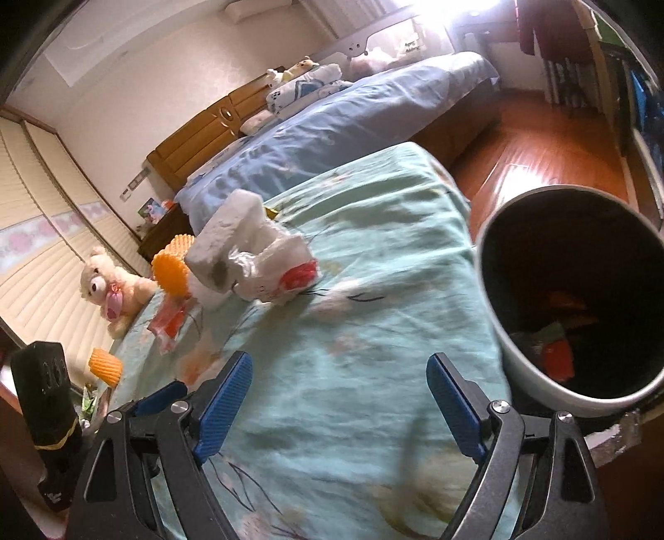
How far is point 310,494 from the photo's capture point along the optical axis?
0.327ft

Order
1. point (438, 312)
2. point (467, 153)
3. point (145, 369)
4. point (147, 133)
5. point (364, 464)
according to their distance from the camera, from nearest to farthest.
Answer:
point (364, 464) → point (438, 312) → point (145, 369) → point (467, 153) → point (147, 133)

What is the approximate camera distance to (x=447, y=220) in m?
0.18

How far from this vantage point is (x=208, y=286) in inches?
7.03

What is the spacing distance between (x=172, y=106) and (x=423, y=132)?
2343 millimetres

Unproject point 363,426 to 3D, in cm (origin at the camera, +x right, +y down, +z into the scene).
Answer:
(1.4, 7.2, 11.6)

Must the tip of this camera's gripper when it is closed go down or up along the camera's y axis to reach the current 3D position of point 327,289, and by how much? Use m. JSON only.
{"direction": "up", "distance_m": 0.033}

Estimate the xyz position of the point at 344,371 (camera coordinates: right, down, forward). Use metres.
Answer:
(0.004, 0.050, 0.143)

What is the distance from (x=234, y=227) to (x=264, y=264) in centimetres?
3.7

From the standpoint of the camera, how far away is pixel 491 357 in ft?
0.36

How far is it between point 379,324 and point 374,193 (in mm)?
151

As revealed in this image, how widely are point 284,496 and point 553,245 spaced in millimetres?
296

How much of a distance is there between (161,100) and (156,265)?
2.57m

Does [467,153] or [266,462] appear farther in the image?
[467,153]

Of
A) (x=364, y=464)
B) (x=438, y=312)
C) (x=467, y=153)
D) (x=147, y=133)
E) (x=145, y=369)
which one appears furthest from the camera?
(x=147, y=133)

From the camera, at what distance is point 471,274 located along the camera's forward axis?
0.472 feet

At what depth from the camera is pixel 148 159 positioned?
1.61m

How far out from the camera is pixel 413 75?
27.32 inches

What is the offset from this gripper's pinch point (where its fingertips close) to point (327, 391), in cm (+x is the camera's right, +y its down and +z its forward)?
(-0.7, 2.5, 1.0)

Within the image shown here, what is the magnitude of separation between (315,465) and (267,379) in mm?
73

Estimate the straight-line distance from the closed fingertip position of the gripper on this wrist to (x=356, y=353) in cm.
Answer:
2.1

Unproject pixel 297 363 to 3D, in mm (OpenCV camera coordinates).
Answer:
(-26, 52, 163)

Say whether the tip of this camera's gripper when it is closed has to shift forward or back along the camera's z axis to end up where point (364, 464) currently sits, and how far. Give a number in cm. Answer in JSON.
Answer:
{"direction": "back", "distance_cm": 2.7}

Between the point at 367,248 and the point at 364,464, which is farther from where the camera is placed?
the point at 367,248

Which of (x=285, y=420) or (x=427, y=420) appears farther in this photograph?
(x=285, y=420)

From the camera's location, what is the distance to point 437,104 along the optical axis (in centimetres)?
72.0

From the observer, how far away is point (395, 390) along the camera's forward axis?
0.12 meters
